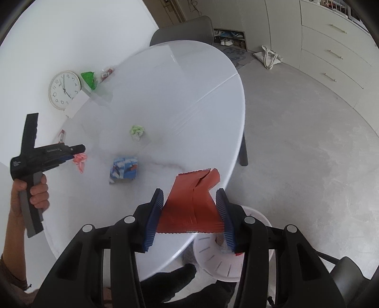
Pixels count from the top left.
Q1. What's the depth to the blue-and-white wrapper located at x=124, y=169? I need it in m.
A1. 0.292 m

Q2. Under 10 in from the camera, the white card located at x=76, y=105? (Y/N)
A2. N

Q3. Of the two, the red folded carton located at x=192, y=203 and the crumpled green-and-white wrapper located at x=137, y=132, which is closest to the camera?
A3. the red folded carton

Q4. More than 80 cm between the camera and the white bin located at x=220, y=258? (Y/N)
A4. N

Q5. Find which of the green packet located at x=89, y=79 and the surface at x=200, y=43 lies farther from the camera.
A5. the green packet located at x=89, y=79

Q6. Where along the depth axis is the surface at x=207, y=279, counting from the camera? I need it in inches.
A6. 28.2 in

